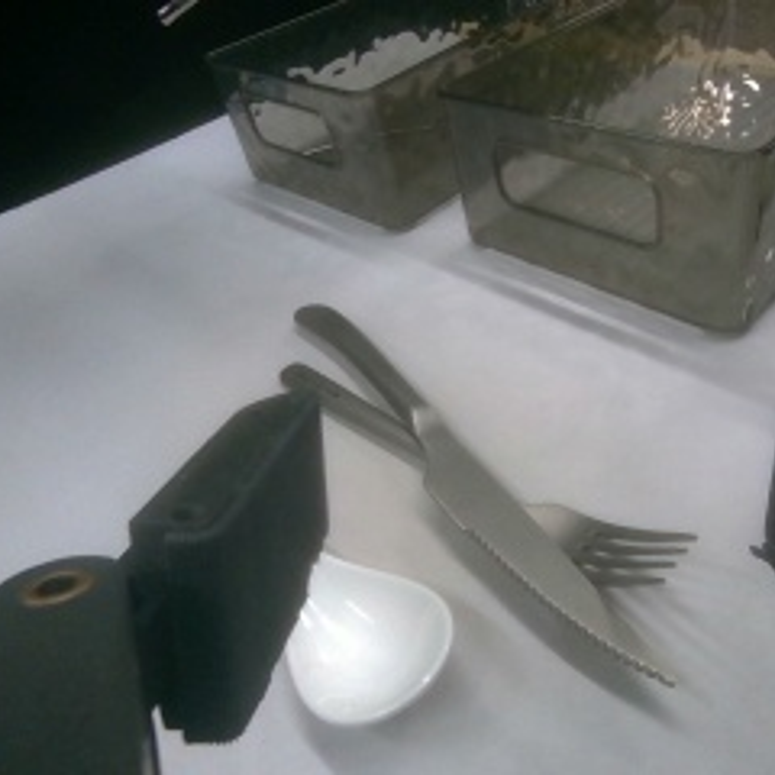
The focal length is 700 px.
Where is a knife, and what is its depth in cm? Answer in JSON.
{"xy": [485, 511], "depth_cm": 22.1}
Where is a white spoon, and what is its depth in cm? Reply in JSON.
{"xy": [366, 647], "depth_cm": 20.0}
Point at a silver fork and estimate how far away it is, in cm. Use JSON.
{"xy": [615, 550], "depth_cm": 21.1}
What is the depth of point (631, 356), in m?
0.275
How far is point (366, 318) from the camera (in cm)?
32.3
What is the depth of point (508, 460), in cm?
24.6
